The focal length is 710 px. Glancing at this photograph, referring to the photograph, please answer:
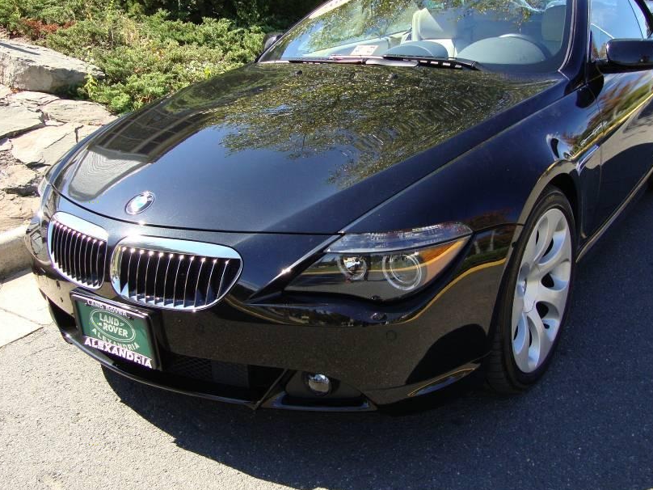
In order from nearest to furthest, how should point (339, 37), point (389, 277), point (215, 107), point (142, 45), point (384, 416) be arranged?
1. point (389, 277)
2. point (384, 416)
3. point (215, 107)
4. point (339, 37)
5. point (142, 45)

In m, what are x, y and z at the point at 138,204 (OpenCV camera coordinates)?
(-0.62, -0.14, 2.35)

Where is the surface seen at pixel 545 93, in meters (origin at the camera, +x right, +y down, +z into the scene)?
(0.90, -0.62, 2.87)

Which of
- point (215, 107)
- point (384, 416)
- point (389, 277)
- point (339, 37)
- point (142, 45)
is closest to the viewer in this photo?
point (389, 277)

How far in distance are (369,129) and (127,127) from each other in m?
1.17

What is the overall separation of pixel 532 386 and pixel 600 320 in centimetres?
83

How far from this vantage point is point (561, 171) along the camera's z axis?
2.65 m

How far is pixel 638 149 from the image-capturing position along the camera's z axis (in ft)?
12.4

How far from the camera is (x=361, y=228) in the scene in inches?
82.0

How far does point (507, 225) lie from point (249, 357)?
935mm

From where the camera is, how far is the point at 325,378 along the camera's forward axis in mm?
2153

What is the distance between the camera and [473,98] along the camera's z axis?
2.80 metres

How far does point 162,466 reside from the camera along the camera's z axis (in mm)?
2407

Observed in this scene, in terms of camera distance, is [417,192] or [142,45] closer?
[417,192]

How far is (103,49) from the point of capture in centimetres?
724

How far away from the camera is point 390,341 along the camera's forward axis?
2.07m

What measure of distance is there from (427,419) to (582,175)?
1186mm

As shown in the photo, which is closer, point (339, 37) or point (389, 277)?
point (389, 277)

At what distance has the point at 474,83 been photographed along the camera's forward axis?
2994 millimetres

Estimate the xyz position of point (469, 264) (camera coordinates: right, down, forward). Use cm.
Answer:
(44, 6, 217)

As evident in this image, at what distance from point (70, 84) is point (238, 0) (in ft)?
14.1

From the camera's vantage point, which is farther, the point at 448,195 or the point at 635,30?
the point at 635,30

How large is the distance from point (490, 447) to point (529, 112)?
126 cm
